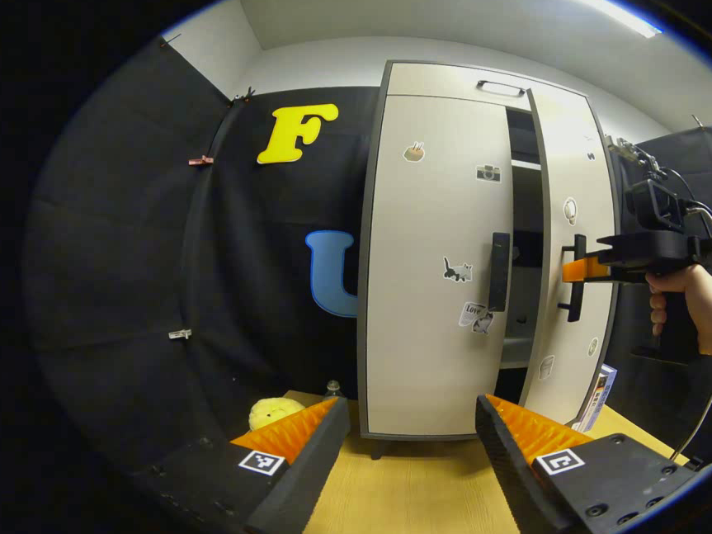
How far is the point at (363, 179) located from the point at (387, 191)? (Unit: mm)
The distance is about 389 millimeters.
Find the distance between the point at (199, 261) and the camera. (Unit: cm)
84.3 centimeters from the camera.
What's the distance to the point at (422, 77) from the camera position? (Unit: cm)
Its depth is about 42.0 centimeters.
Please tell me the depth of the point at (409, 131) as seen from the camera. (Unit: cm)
Roughly 42.6 centimeters from the viewpoint.
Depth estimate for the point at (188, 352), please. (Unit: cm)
The camera is 80.0 centimeters from the point at (188, 352).
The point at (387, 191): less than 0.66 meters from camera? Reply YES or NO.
YES
